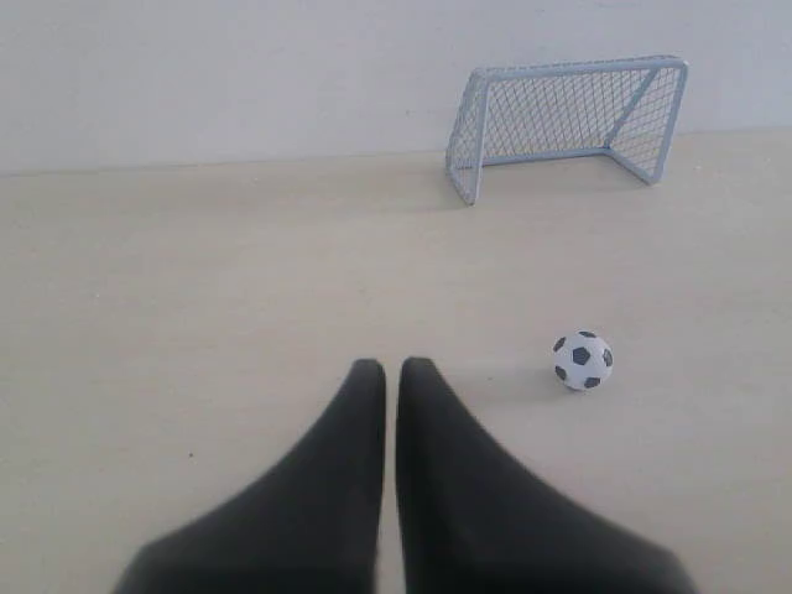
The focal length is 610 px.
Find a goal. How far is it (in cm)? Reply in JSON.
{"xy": [614, 108], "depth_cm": 67.1}
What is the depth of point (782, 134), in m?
0.74
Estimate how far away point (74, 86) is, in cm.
59.0
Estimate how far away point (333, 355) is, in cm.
40.1
